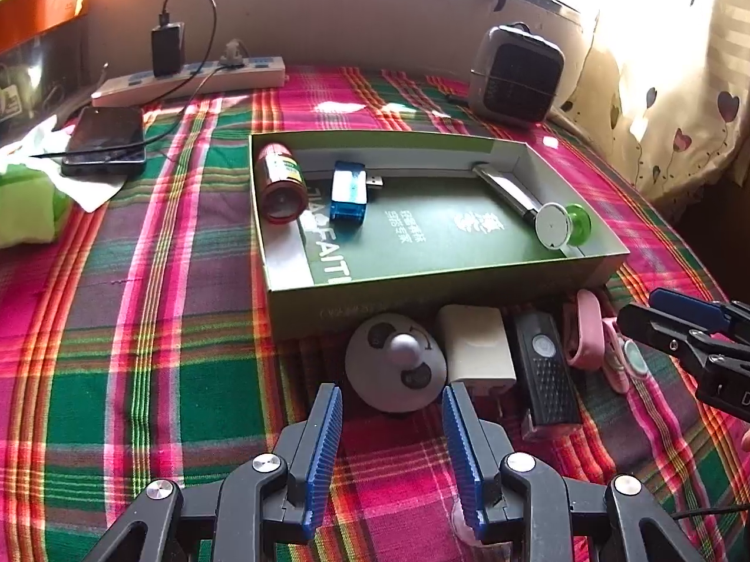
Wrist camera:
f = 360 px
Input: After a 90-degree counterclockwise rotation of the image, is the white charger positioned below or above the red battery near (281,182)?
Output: above
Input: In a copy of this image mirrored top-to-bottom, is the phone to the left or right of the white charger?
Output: left
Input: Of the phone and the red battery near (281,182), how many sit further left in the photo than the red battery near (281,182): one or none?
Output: one
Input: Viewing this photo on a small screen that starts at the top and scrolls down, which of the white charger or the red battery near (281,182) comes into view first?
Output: the red battery
